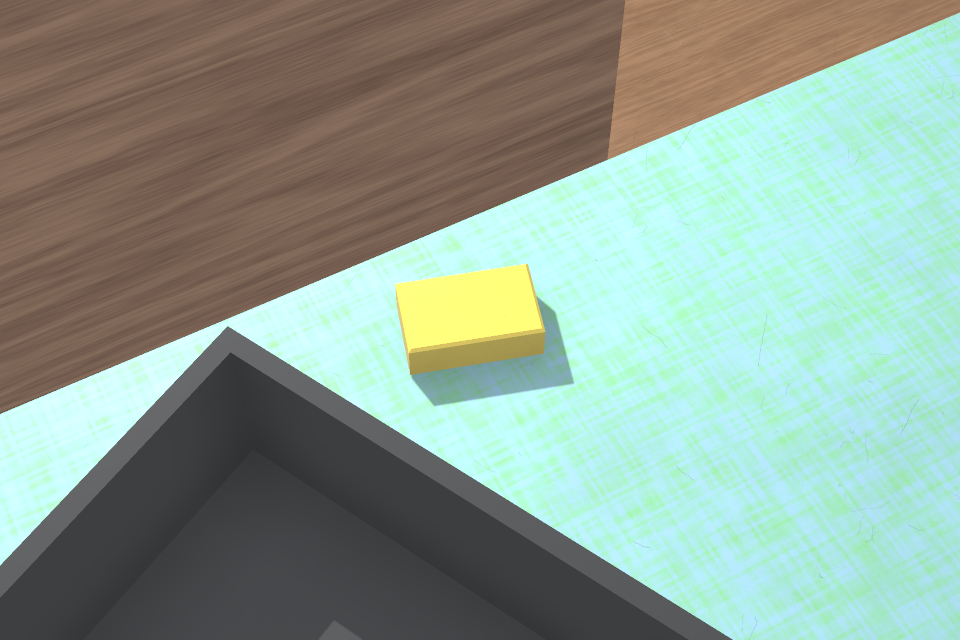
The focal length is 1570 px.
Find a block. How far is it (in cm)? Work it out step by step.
Position in the image: (469, 319)
Edges: (401, 329), (538, 307)
Size in pixels = √((538 - 401)² + (329 - 307)²) = 139 px
Physical size ≈ 5.8 cm
Depth = focal length · physical size / size in pixels = 1570 · 5.8 / 139 = 65.5 cm
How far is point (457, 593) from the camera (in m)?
0.598
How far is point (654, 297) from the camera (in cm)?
67.8
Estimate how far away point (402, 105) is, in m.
1.128
